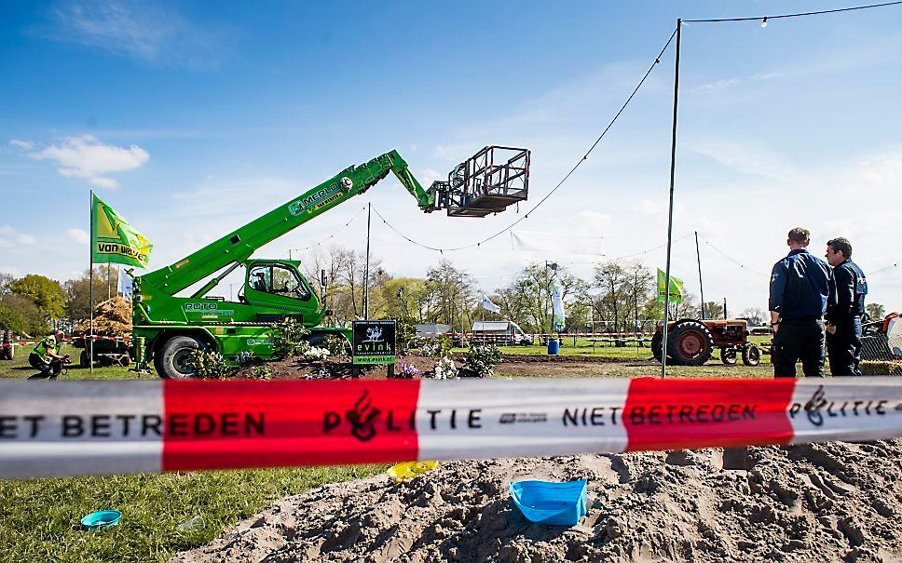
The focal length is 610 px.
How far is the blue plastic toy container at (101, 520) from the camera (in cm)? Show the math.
Endpoints: (80, 522), (122, 515)
Physical size: about 33.9 cm
Size in pixels = sqrt((122 - 80)^2 + (522 - 515)^2) = 43 px
Depth = focal length * physical size / size in pixels = 610 * 33.9 / 43 = 480.9 cm
